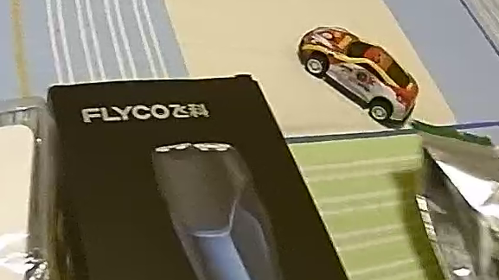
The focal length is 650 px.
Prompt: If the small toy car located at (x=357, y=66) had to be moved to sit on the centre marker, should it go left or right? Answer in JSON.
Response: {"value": "left"}

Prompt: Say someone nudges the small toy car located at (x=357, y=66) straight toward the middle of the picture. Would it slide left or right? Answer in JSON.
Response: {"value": "left"}

